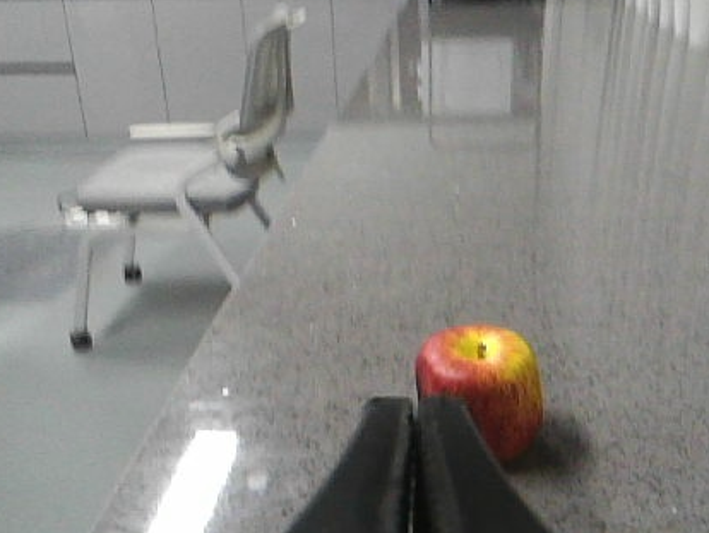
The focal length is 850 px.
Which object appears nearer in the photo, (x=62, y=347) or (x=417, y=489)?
(x=417, y=489)

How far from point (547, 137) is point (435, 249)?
0.41 metres

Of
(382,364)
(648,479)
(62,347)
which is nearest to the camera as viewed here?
(648,479)

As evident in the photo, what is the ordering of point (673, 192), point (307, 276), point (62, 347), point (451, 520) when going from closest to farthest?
point (451, 520), point (307, 276), point (673, 192), point (62, 347)

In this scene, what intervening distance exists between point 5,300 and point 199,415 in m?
2.43

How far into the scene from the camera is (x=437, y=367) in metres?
0.46

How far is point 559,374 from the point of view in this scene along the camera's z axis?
0.56 metres

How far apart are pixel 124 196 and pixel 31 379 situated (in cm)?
52.8

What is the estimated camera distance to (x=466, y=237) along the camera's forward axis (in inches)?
31.33

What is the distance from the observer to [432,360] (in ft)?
1.52

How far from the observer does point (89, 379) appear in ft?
7.41

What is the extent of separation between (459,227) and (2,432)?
62.74 inches

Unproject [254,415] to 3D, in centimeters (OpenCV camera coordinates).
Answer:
(-6.2, 9.2, 53.5)

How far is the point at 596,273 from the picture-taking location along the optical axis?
70.5 cm

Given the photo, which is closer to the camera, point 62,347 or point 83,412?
point 83,412

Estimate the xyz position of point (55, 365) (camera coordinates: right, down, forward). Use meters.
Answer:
(-0.789, 0.263, 2.340)

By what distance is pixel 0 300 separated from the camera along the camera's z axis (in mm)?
2767

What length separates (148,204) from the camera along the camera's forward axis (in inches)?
90.94

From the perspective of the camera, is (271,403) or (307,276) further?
(307,276)

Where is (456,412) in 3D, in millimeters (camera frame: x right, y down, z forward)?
(14, 20, 118)

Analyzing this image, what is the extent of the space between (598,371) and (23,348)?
7.147ft

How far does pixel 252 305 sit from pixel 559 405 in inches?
10.63

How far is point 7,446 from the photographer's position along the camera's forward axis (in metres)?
2.00
